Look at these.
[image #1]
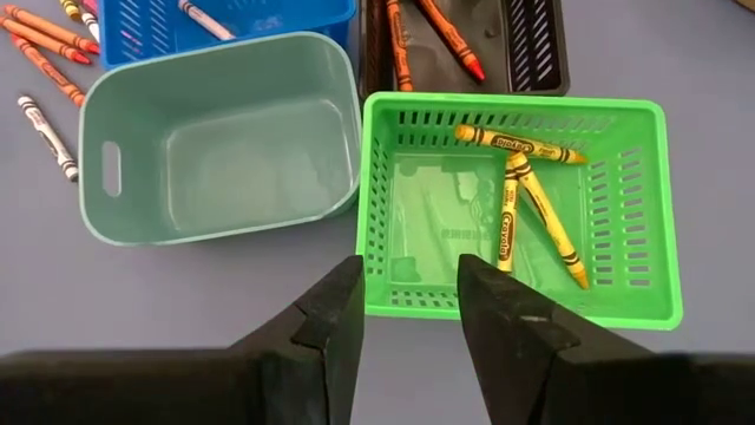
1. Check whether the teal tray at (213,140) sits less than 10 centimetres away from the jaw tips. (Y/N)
N
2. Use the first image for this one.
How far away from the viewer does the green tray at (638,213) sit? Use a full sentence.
Measured from the camera, the green tray at (638,213) is 20.0 centimetres away.
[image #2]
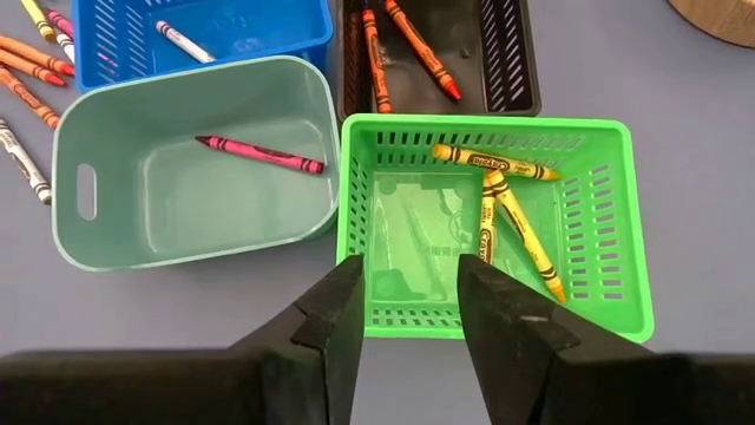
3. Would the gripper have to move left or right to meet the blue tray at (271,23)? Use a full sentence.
In the photo, the blue tray at (271,23) is found to the left of the gripper.
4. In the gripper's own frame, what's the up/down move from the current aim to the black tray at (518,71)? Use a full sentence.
The up/down move of the end effector in its own frame that lines it up with the black tray at (518,71) is 5.4 centimetres up.
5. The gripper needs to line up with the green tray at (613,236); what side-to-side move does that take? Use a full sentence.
The side offset from the fingertips to the green tray at (613,236) works out to 11.7 centimetres right.
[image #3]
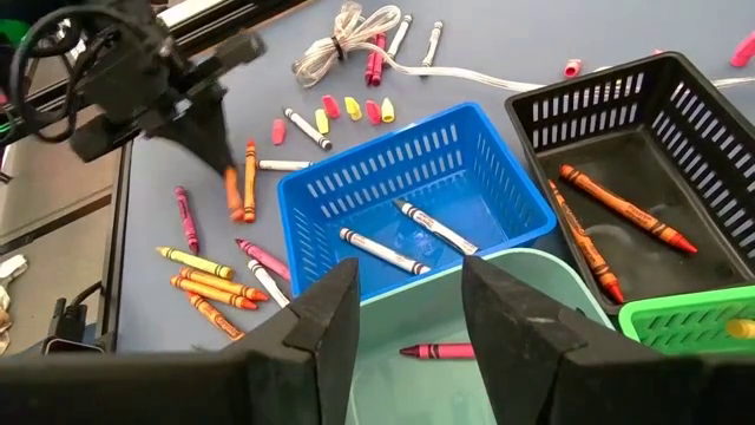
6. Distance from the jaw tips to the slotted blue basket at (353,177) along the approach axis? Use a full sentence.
In the gripper's forward direction, the gap from the tips to the slotted blue basket at (353,177) measures 18.0 centimetres.
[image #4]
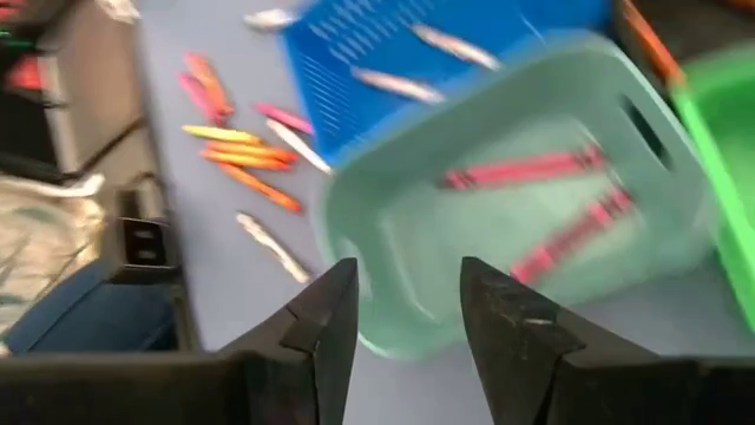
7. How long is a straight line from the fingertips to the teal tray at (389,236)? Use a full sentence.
The Euclidean distance from the gripper fingertips to the teal tray at (389,236) is 13.3 centimetres.
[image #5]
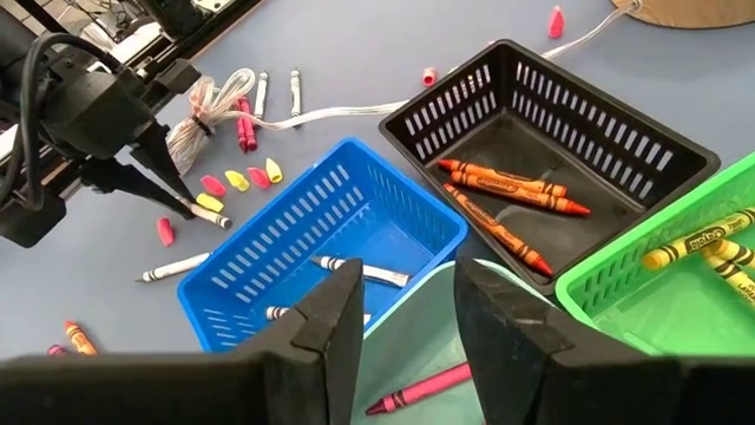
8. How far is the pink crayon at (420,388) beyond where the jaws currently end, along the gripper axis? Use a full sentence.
Measured along the approach axis, the fingertips are short of the pink crayon at (420,388) by 6.9 centimetres.
